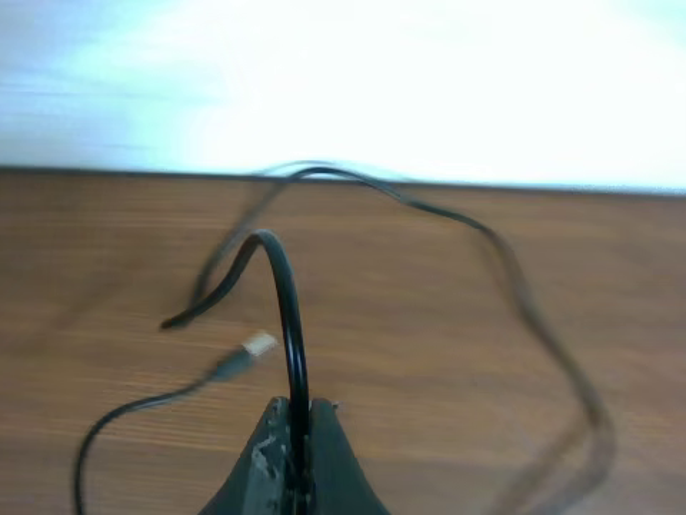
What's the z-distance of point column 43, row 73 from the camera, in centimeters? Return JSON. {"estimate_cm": 23.9}
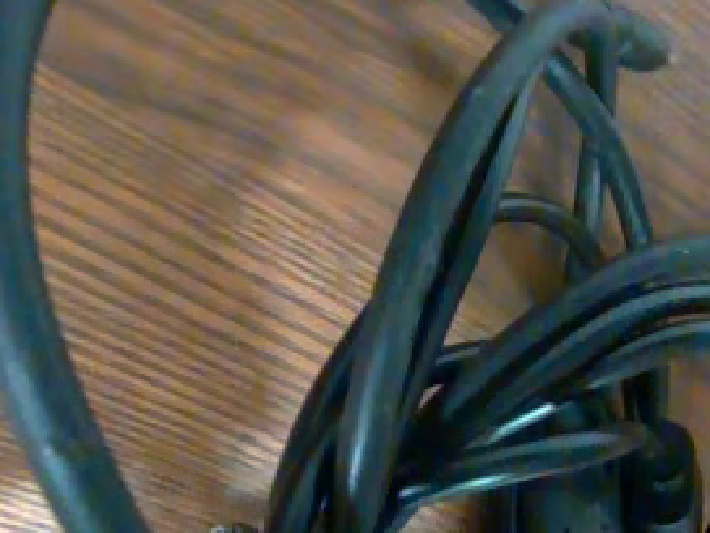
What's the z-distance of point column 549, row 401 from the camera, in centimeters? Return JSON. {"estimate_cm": 11.5}
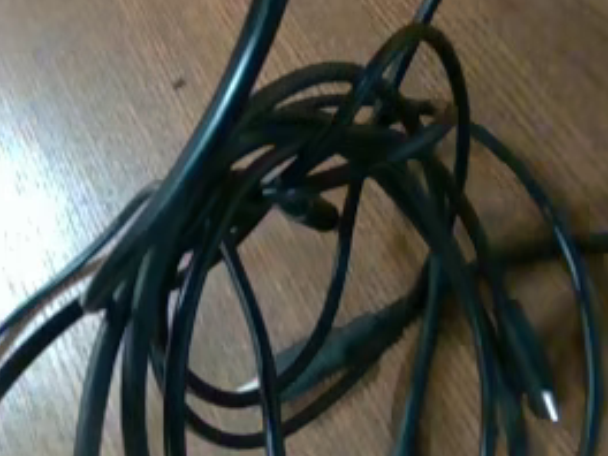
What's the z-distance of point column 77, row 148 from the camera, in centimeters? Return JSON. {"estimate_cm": 25.9}
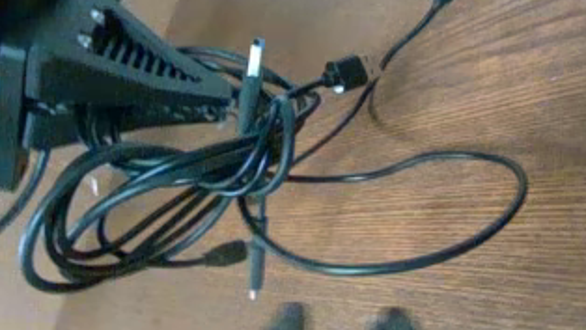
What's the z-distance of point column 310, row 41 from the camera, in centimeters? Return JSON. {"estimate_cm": 47.2}
